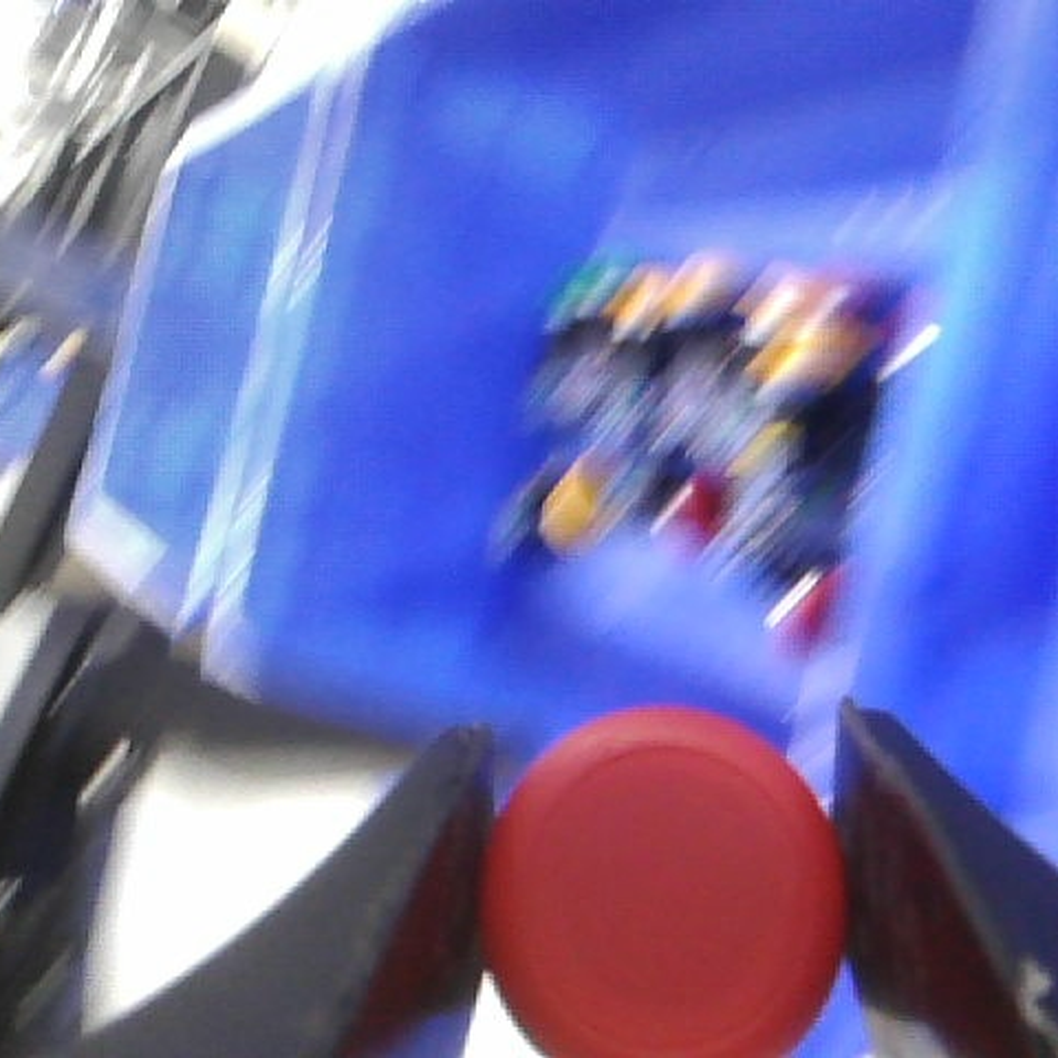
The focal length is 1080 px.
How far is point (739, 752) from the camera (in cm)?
10.7
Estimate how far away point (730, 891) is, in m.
0.098
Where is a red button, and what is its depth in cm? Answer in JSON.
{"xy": [666, 880], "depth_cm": 9.8}
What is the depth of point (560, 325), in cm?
53.8
